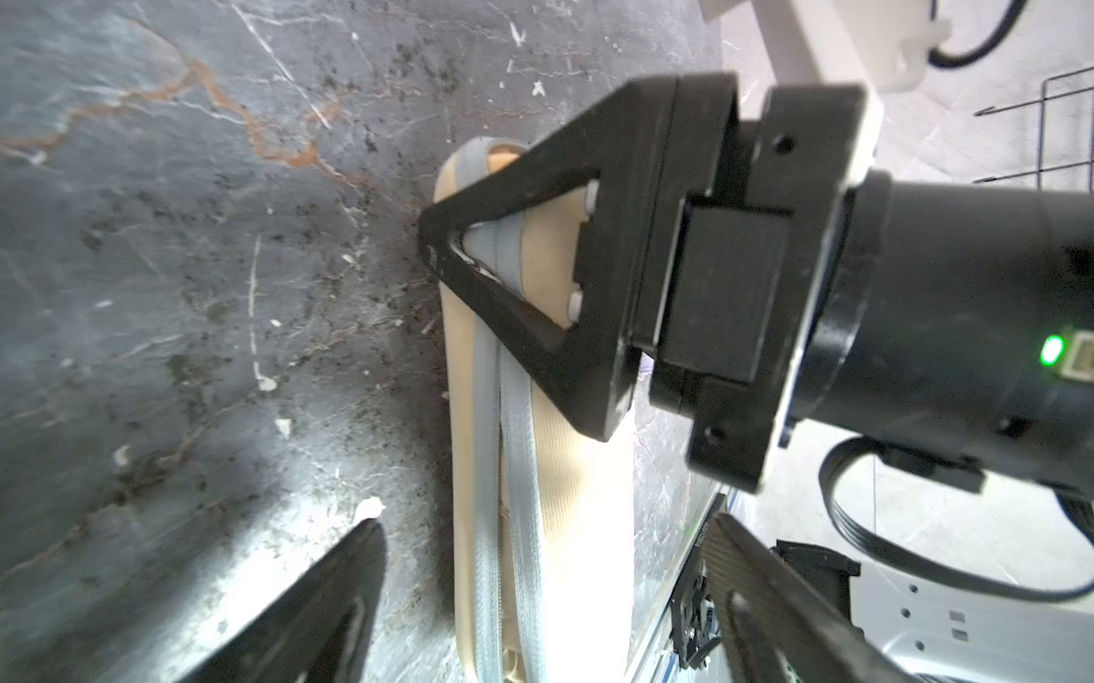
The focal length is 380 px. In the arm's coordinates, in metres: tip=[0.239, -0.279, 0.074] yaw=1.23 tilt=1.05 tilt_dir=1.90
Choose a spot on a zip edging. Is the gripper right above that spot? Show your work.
Zip edging: pixel (514, 413)
Where the gripper would land: (398, 494)
Offset right in the image ≈ 0.009 m
Offset up in the image ≈ 0.028 m
Image right, in the arm's axes = (cos(yaw), sin(yaw)) = (cos(1.23), sin(1.23)) = (0.334, 0.942)
Image up, in the arm's axes = (-sin(yaw), cos(yaw)) = (-0.942, 0.334)
Move = offset right · image right + offset up · image up = 0.009 · (0.334, 0.942) + 0.028 · (-0.942, 0.334) = (-0.023, 0.018) m
New position = tip + move = (0.239, -0.279) + (-0.023, 0.018) = (0.216, -0.261) m
Length of the move = √((-0.023)² + 0.018²) = 0.029 m
Lined up (within 0.02 m)? 0.029 ≥ 0.02, so no
